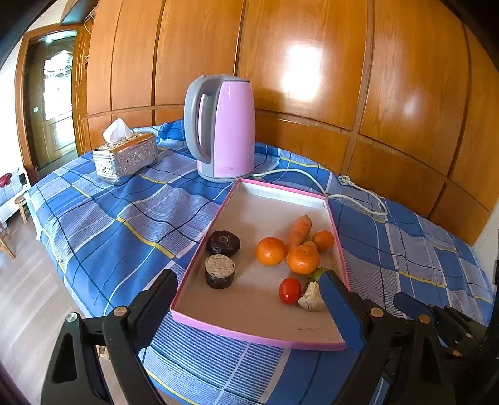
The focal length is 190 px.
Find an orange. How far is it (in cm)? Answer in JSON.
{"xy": [271, 249], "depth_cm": 23.5}
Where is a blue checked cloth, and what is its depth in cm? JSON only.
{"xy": [108, 238], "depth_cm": 25.4}
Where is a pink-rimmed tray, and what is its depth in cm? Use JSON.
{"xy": [248, 311], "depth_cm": 19.4}
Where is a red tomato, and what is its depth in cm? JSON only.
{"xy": [290, 288], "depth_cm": 19.9}
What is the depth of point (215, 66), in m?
0.480
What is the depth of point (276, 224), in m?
0.325
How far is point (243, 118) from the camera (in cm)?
36.6
